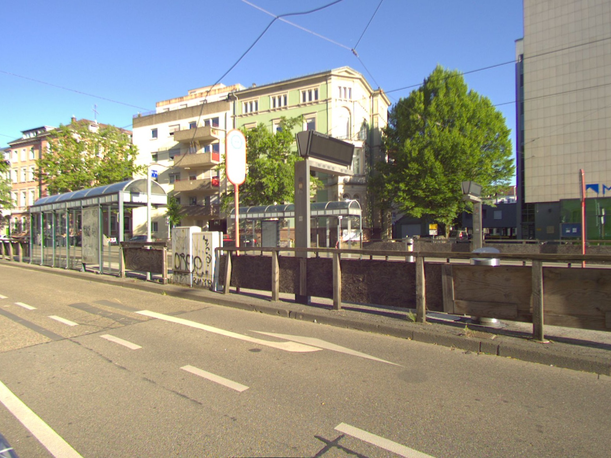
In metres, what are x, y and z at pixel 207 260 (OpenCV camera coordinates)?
(-2.28, 0.70, 8.66)

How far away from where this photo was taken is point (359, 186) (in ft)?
116

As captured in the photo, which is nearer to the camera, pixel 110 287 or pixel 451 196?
pixel 110 287

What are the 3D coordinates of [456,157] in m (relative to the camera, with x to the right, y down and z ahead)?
(11.10, -5.10, 29.05)

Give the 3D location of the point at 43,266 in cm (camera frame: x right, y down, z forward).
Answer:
(-1110, 157, 1533)

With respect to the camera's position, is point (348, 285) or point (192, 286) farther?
point (192, 286)

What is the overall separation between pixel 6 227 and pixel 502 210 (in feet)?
269

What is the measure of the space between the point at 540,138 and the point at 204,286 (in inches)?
1405

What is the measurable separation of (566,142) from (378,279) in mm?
35271

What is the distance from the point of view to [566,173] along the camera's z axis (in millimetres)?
33635

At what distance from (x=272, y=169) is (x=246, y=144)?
22.7m

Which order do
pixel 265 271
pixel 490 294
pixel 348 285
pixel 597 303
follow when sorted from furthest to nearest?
pixel 265 271 → pixel 348 285 → pixel 490 294 → pixel 597 303

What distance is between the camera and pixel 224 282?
847 cm

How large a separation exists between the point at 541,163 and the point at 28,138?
222 feet

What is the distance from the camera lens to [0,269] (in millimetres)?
15405

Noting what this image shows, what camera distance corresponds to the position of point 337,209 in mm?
18996

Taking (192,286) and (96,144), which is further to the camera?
(96,144)

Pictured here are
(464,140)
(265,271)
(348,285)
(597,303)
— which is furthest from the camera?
(464,140)

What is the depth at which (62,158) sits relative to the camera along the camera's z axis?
42266mm

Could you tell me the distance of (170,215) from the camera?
38545 millimetres

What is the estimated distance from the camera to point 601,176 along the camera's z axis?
32.3 meters

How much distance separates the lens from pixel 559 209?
112 feet

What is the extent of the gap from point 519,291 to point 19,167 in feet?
233
